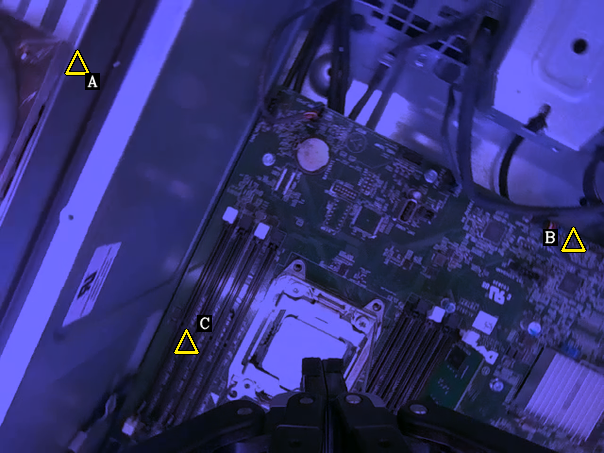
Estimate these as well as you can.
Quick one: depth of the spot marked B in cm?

23.2 cm

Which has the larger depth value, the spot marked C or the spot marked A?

the spot marked C

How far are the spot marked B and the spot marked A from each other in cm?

27.0 cm

